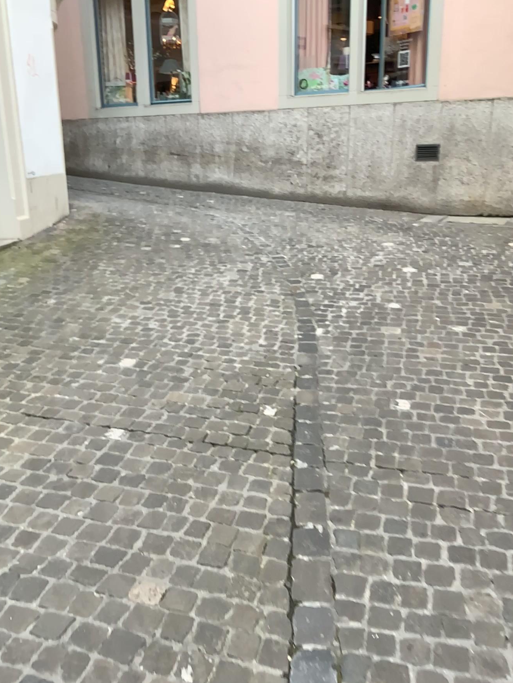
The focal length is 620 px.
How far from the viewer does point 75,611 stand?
1843mm

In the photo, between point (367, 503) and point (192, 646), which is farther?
point (367, 503)

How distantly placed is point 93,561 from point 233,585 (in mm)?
470

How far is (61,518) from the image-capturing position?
2.25 metres

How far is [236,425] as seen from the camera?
9.53ft

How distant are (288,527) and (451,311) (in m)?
2.51

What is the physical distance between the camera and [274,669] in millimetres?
1680

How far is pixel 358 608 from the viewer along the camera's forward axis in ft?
6.13

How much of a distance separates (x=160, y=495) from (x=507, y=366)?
6.83 feet

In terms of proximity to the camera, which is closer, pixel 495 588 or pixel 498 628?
pixel 498 628

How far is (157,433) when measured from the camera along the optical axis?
2821 millimetres

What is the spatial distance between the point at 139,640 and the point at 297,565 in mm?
560

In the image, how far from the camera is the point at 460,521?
7.28ft

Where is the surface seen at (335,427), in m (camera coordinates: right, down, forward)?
(0.36, 0.40, 2.87)

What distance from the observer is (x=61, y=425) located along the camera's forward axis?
288cm

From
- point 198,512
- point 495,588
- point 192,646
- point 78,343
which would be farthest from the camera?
point 78,343

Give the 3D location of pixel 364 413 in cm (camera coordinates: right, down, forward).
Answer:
(52, 35, 300)

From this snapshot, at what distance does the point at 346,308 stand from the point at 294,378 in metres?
1.16

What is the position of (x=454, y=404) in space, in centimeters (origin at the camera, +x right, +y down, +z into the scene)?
(97, 31, 305)

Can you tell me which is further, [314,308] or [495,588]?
[314,308]

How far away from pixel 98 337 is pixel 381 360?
173 centimetres

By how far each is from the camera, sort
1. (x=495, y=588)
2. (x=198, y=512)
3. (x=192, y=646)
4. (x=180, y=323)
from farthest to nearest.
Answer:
1. (x=180, y=323)
2. (x=198, y=512)
3. (x=495, y=588)
4. (x=192, y=646)

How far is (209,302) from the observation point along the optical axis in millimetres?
4478
